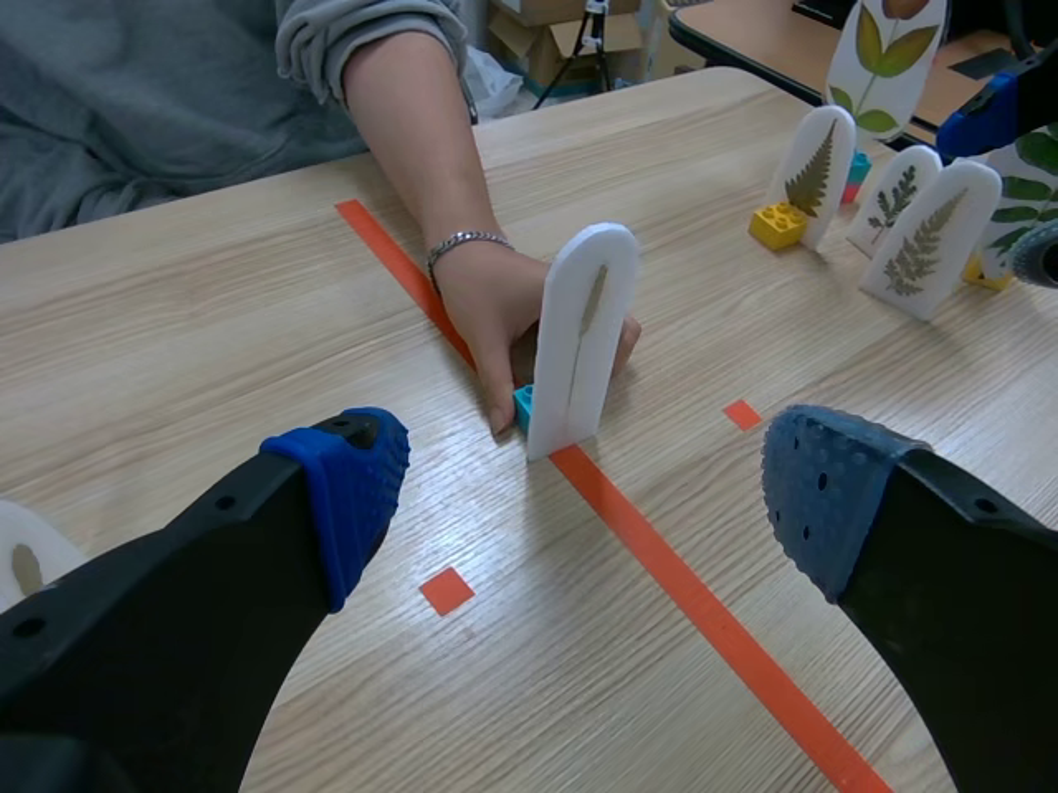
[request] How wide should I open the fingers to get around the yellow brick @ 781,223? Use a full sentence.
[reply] The yellow brick @ 781,223 is approximately 4 centimetres in width.
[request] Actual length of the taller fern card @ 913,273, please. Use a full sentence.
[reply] At its longest, the taller fern card @ 913,273 measures roughly 11 centimetres.
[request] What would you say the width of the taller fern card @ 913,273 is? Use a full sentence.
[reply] To fit around the taller fern card @ 913,273, the fingers should spread 5 centimetres.
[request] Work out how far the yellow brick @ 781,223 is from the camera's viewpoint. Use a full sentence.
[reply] As far as I can tell, the yellow brick @ 781,223 is 53 centimetres from the camera.
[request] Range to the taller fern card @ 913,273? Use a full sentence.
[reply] From the lens, the taller fern card @ 913,273 is about 48 centimetres away.
